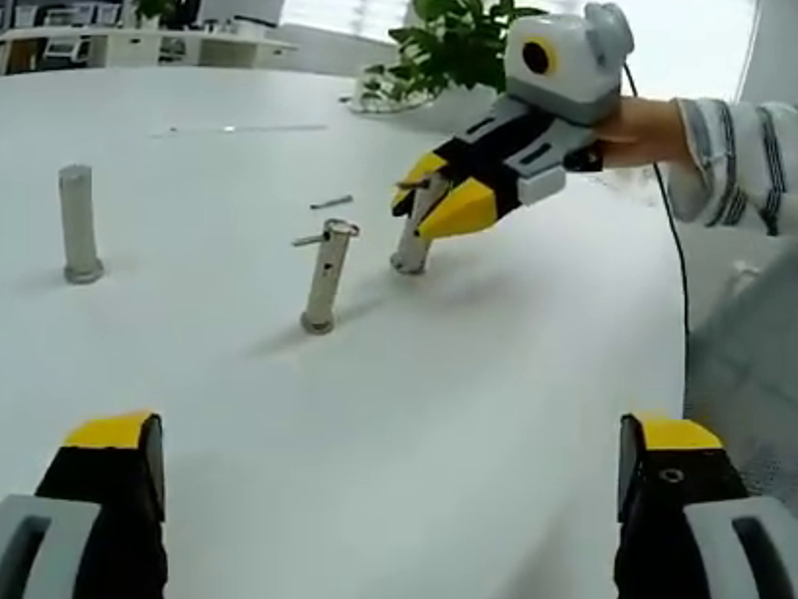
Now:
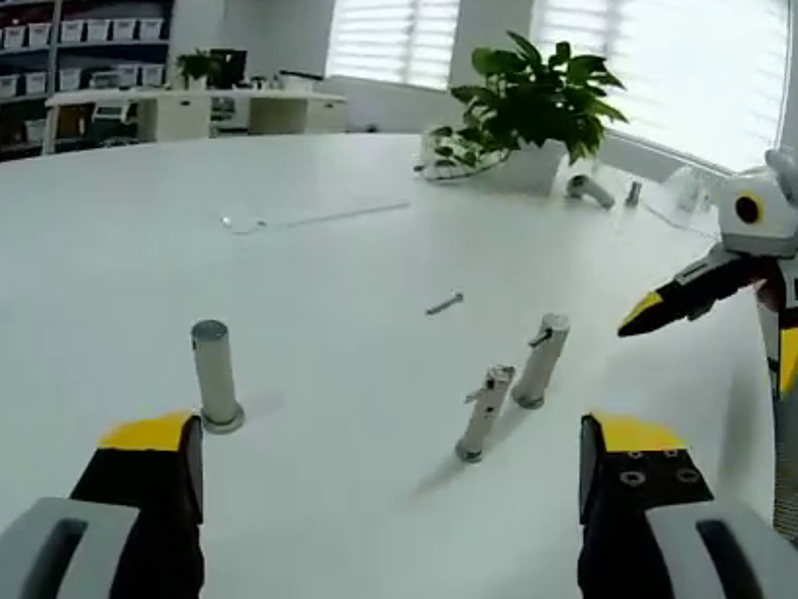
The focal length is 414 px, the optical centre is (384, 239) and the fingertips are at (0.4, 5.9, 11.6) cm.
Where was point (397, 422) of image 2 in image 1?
[249, 290]
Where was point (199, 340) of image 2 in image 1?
[65, 181]
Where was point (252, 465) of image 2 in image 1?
[99, 314]
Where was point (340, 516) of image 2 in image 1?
[167, 364]
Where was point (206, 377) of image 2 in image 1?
[69, 223]
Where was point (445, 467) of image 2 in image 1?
[288, 334]
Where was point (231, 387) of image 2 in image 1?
[91, 238]
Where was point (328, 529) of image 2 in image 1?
[152, 375]
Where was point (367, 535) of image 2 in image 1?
[189, 385]
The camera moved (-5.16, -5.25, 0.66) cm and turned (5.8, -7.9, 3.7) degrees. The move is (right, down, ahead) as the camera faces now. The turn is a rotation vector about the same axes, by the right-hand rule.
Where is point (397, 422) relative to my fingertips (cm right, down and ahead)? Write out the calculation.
Match in image 1: (249, 290)
Lens distortion: too large to triangulate
Depth by eye ≈ 23.4 cm
Right of the camera ≈ 0.8 cm
Down from the camera ≈ 11.1 cm
From the fingertips = (right, down, depth) − fingertips = (0.8, 11.1, 23.4) − (0.4, 5.9, 11.6) = (0.4, 5.2, 11.8) cm
Between the fingers? no
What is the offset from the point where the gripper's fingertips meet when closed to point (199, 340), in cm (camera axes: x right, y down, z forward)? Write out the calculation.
Match in image 1: (65, 181)
Lens distortion: too large to triangulate
Depth by eye ≈ 18.2 cm
Right of the camera ≈ -8.9 cm
Down from the camera ≈ 4.9 cm
From the fingertips = (right, down, depth) − fingertips = (-8.9, 4.9, 18.2) − (0.4, 5.9, 11.6) = (-9.3, -1.0, 6.6) cm
Between the fingers? no
